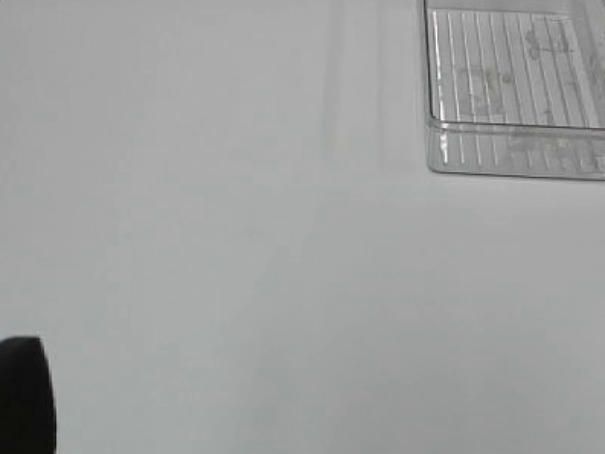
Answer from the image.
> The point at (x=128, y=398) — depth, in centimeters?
roughly 38.2cm
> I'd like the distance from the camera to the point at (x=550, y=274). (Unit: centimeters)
roughly 42.8cm
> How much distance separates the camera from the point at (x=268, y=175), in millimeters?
roughly 472mm
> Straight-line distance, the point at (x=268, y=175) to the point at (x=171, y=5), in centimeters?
roughly 18.9cm
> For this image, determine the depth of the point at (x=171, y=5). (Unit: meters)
roughly 0.575m
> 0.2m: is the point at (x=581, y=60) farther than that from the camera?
yes
